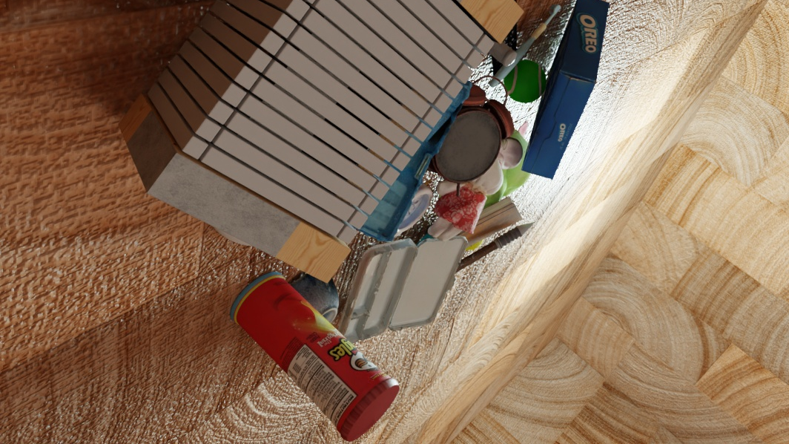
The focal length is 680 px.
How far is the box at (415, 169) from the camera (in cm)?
78.2
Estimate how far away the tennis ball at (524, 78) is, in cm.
103.3
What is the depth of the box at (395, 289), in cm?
107.1
